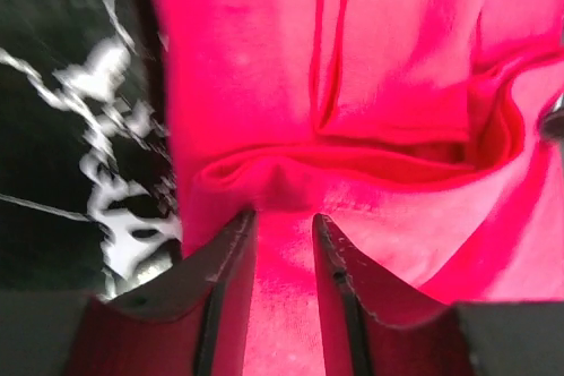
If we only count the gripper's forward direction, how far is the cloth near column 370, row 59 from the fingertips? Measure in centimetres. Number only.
6.0

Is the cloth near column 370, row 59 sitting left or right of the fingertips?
right

